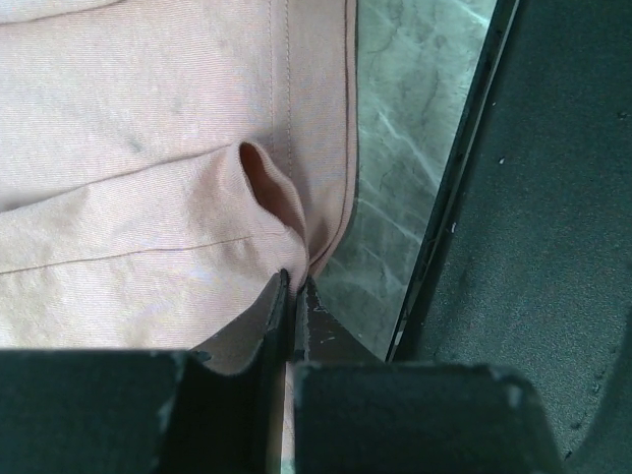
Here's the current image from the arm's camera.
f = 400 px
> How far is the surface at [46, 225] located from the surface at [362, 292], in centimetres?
about 13.4cm
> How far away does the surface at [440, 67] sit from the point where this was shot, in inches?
about 5.3in
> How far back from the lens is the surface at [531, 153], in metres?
about 0.131m
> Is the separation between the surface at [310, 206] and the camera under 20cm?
yep
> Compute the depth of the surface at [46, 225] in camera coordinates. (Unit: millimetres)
about 165mm
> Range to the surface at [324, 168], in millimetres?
about 145mm
